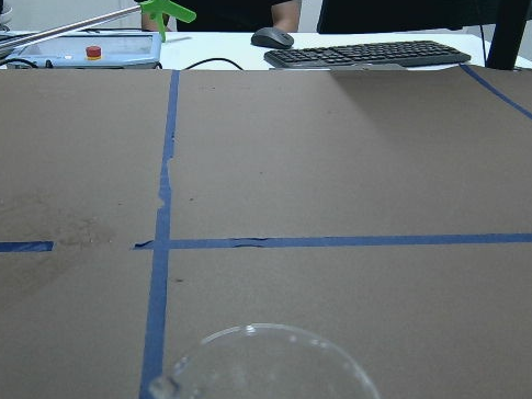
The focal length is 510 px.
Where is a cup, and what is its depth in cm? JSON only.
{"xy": [260, 383], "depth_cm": 22.8}
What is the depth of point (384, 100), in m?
0.597
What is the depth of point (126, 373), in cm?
24.5
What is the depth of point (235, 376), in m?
0.231
